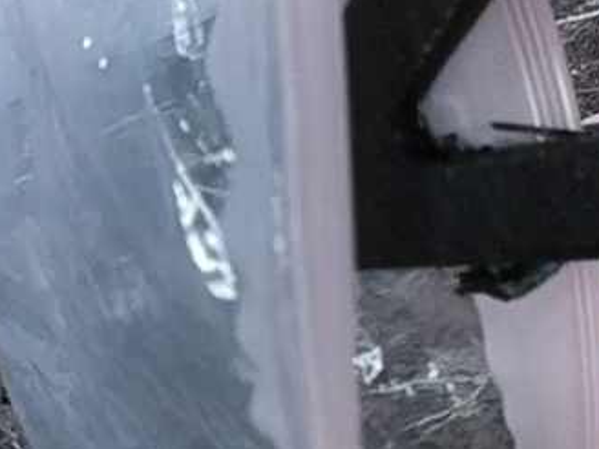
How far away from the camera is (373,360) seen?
0.317 meters

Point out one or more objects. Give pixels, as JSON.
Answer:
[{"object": "bag", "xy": [101, 247]}, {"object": "pale pink zipper", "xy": [304, 338]}]

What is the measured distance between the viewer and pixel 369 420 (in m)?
0.299

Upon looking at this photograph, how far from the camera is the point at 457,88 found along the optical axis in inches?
2.23

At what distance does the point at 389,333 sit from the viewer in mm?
323

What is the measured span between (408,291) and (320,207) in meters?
0.280

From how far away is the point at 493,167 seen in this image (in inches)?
1.99

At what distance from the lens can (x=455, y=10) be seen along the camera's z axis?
48 millimetres

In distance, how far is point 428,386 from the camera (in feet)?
0.993

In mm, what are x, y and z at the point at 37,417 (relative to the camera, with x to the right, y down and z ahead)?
(-145, 108, 317)

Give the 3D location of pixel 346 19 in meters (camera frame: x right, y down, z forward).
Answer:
(0.004, -0.018, 0.055)

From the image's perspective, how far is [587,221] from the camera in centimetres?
4.7
